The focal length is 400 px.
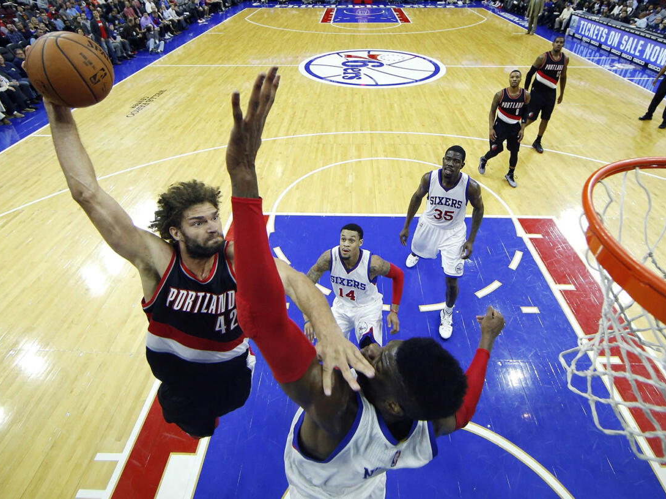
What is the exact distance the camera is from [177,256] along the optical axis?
2.37 m

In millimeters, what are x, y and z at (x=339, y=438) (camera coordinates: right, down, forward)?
(22, 711, 1490)

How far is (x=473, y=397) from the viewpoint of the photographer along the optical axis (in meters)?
2.08

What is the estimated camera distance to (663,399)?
12.0 ft

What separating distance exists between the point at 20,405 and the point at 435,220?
4.61 m

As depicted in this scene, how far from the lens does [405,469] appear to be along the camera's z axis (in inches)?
124

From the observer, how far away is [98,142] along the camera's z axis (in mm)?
8393

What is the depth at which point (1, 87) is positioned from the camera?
9.57 meters

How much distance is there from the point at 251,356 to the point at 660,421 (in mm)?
3554

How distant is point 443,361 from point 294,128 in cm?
832

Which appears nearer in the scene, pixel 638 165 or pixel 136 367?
pixel 638 165

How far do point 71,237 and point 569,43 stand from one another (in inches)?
729

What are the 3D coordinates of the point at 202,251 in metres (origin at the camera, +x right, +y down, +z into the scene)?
(-0.79, 0.01, 2.38)

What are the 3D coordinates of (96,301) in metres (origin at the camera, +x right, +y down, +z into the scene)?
(-2.86, 0.63, 4.75)

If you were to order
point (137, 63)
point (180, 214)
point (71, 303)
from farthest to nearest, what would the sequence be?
point (137, 63), point (71, 303), point (180, 214)

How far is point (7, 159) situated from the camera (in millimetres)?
7867

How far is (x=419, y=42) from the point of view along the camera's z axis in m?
15.7

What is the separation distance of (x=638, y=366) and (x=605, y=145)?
19.1 ft

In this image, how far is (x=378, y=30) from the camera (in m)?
17.4

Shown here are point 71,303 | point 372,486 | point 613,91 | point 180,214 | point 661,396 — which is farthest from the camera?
point 613,91

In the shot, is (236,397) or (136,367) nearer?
(236,397)

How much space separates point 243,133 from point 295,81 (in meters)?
11.7

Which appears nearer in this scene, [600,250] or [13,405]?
[600,250]
